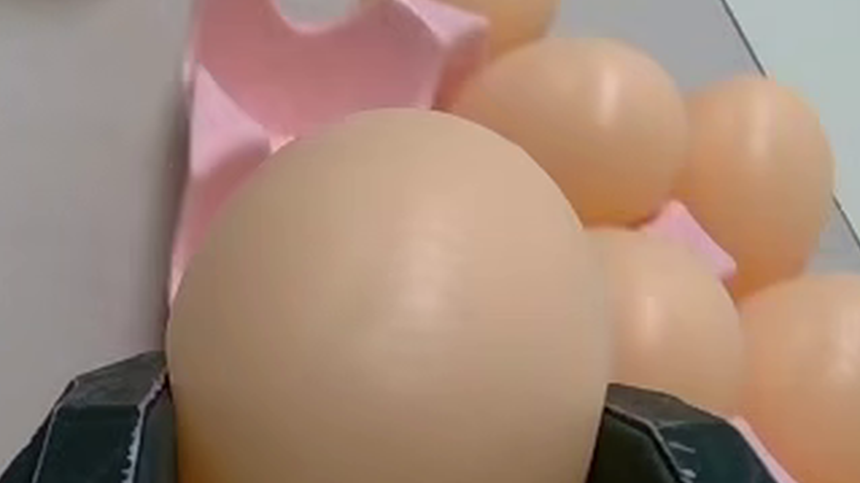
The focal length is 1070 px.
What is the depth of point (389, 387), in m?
0.081
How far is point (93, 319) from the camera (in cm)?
17.6
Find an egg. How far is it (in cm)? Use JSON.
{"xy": [389, 333], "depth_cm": 8.2}
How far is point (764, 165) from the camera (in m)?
0.200
